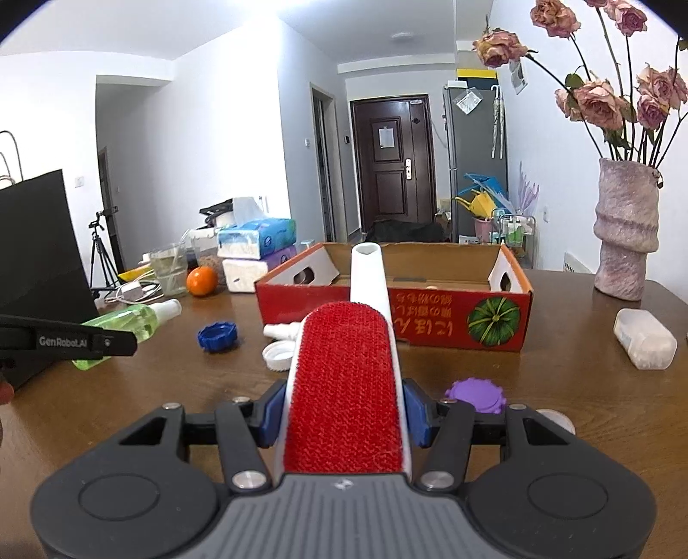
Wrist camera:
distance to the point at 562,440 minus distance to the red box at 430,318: -0.9 feet
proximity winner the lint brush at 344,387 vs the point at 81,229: the lint brush at 344,387
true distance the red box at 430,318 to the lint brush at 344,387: 0.8 feet
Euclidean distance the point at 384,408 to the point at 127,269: 16.0 feet
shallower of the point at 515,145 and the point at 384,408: the point at 384,408
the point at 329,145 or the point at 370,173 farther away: the point at 370,173
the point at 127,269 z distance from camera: 12.5 feet
